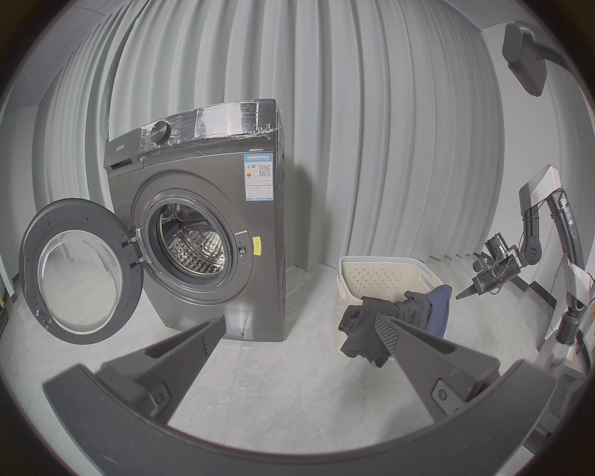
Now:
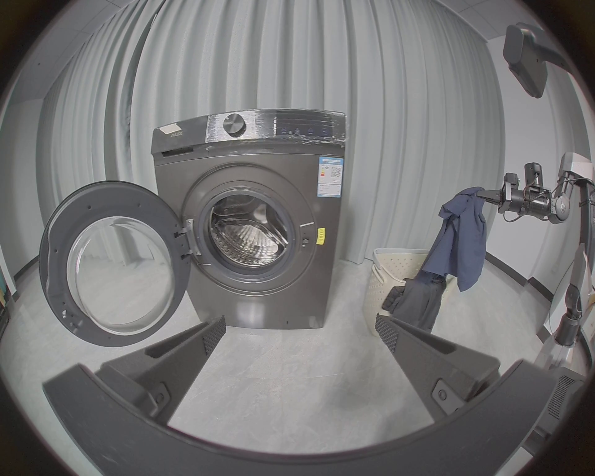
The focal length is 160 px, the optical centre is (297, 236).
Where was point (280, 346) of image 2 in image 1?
[236, 358]
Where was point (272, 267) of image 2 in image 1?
[217, 278]
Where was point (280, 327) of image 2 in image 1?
[238, 338]
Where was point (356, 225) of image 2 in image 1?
[334, 228]
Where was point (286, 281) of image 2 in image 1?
[231, 293]
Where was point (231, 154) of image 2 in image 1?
[162, 162]
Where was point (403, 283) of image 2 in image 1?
[360, 302]
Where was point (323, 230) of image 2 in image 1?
[258, 239]
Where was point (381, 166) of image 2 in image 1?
[360, 162]
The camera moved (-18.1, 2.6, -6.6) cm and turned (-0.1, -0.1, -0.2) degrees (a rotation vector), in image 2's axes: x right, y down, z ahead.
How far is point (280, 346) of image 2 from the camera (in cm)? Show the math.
Match in image 1: (236, 358)
Lens distortion: too large to triangulate
Depth by eye ≈ 61.1 cm
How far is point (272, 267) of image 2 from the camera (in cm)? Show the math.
Match in image 1: (217, 278)
Lens distortion: too large to triangulate
Depth by eye ≈ 55.6 cm
